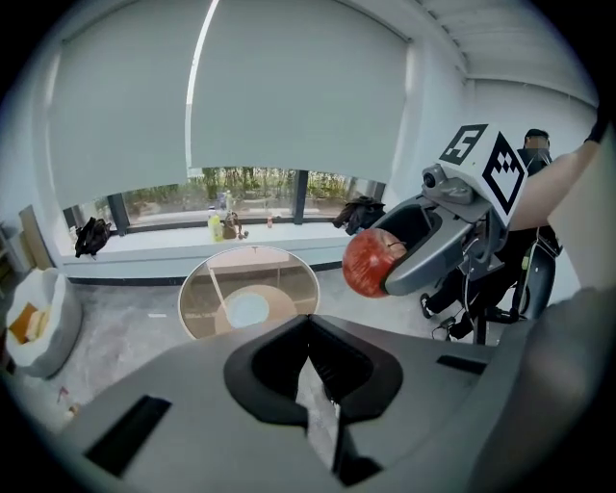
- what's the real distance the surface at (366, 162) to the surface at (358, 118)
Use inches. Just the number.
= 16.0
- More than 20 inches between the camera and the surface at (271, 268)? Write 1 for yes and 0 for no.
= 1
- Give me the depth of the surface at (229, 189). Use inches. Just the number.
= 45.4
